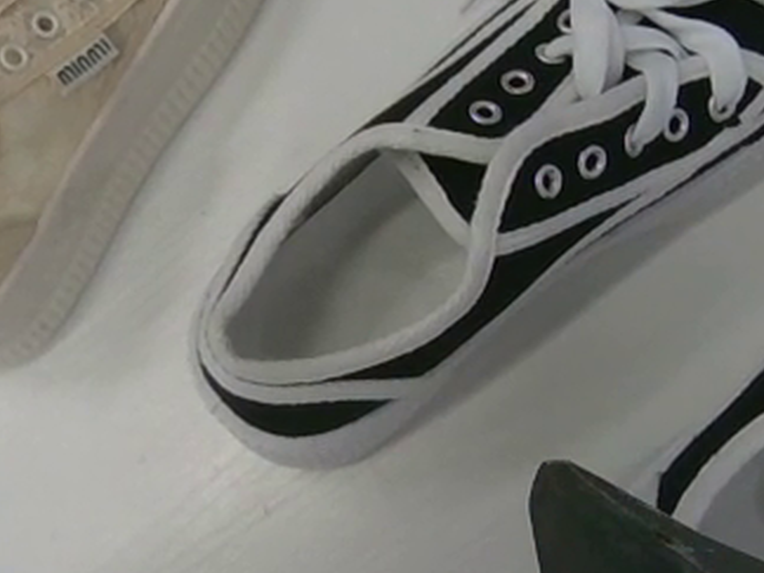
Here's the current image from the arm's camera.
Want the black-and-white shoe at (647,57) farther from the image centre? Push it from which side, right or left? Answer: Left.
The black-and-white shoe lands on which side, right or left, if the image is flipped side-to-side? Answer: Left.
